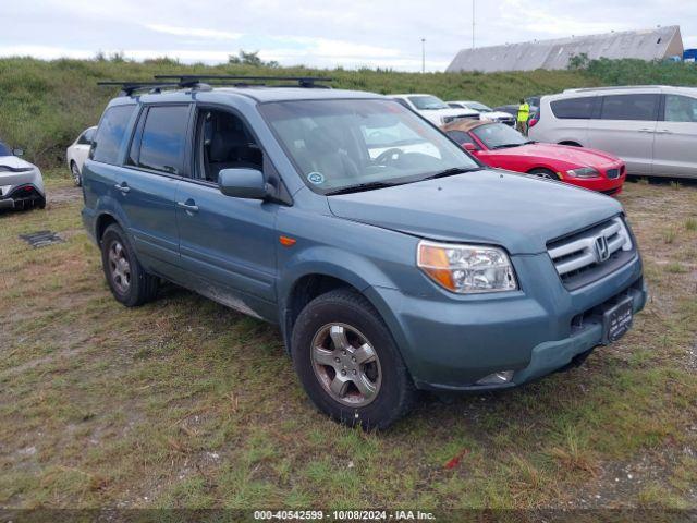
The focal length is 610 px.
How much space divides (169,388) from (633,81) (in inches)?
1561

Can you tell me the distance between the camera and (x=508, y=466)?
300 centimetres

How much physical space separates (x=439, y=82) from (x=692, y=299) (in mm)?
30610

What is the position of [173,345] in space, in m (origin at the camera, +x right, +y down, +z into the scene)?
(-1.33, 0.64, 4.64)

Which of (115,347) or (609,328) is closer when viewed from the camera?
(609,328)

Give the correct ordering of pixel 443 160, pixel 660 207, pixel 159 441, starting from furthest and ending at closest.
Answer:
pixel 660 207 → pixel 443 160 → pixel 159 441

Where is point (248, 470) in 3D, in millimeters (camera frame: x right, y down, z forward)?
(-503, 1052, 3088)

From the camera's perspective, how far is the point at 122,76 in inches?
968

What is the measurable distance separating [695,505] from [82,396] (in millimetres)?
3487

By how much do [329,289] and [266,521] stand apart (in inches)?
50.9

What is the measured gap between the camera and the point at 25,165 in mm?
10617

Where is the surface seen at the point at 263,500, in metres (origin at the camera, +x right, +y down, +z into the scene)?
(-0.40, 1.11, 2.85)

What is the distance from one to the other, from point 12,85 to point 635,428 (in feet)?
78.9

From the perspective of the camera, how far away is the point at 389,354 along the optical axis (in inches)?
119

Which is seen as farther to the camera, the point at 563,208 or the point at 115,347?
the point at 115,347

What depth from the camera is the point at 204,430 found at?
136 inches

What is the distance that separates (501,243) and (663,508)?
136 centimetres

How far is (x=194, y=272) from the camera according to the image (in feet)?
14.3

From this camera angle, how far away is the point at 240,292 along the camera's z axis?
397cm

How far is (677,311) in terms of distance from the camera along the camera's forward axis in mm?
4816

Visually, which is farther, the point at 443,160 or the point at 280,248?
the point at 443,160

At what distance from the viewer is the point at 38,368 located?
4348 mm

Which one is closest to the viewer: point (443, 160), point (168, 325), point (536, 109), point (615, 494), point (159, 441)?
point (615, 494)
